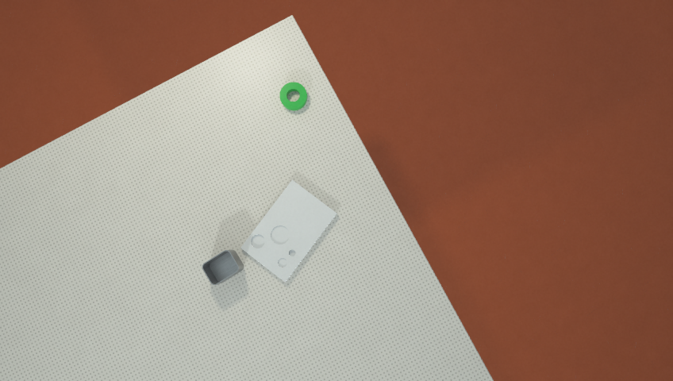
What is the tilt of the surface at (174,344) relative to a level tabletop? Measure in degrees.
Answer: ~0°.
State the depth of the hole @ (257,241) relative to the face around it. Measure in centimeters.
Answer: ~0.5 cm.
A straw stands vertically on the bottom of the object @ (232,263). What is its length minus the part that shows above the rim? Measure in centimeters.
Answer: ~5.3 cm.
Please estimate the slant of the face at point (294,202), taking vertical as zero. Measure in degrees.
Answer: ~90°.
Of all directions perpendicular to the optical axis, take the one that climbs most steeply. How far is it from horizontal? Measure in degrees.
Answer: ~6°.
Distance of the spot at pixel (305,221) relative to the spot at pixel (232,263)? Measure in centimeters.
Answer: ~20.2 cm.
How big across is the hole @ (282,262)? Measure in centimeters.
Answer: ~2.2 cm.
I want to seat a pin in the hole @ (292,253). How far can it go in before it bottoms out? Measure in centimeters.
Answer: ~0.7 cm.
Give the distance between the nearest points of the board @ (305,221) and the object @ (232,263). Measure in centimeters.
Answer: ~1.6 cm.
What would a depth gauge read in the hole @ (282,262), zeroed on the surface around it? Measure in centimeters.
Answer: ~0.3 cm.
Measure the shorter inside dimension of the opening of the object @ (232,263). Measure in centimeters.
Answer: ~5.3 cm.
